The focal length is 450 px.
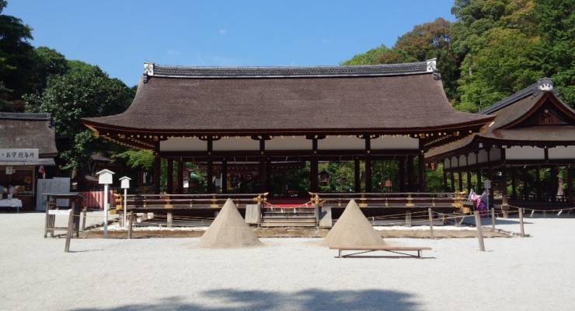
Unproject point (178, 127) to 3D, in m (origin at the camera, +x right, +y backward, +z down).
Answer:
(-4.14, -16.88, -1.08)

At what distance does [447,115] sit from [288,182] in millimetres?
15150

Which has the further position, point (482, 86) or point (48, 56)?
point (48, 56)

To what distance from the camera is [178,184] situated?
758 inches

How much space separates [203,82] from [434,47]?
129ft

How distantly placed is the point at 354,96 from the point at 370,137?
10.3 feet

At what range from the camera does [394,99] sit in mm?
19906

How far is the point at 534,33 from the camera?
4256cm

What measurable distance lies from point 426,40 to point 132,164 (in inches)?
1454

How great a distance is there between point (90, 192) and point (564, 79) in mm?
34539

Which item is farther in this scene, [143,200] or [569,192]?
[569,192]

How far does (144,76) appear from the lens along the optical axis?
2177 centimetres

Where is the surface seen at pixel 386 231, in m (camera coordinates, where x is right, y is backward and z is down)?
(3.22, -14.47, 2.46)

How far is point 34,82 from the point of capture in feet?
156

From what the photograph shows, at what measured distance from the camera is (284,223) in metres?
16.4

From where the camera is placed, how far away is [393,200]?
17156 mm

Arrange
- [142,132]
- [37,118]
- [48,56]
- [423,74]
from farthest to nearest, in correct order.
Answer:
[48,56], [37,118], [423,74], [142,132]

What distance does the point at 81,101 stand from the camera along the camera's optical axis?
3434 centimetres

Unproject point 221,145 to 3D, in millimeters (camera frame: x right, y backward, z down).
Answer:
(-2773, -18578, -405)

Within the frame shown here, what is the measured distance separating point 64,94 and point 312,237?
91.3ft

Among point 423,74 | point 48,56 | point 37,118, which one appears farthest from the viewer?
point 48,56

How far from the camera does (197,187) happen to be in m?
32.4

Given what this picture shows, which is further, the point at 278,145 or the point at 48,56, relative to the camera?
the point at 48,56
